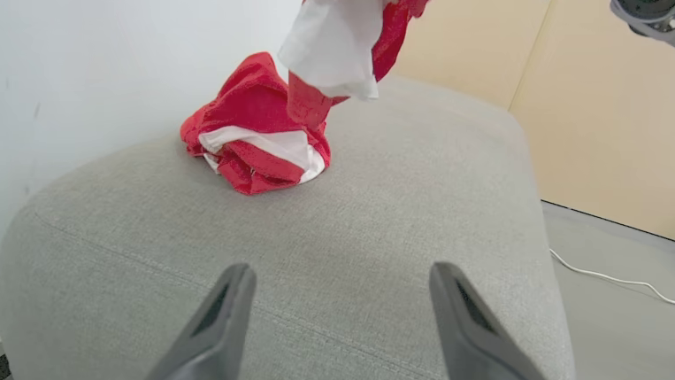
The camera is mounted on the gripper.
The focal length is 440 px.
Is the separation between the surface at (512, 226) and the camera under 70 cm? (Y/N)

Y

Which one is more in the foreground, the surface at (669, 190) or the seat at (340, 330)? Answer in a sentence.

The seat at (340, 330) is closer.

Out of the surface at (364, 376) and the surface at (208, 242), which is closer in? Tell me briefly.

The surface at (364, 376), it seems.

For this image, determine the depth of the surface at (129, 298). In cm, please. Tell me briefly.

Roughly 33.7 cm.

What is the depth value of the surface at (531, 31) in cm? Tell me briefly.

Somewhere near 134.0 cm.

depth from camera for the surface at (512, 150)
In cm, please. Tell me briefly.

Around 66.0 cm.

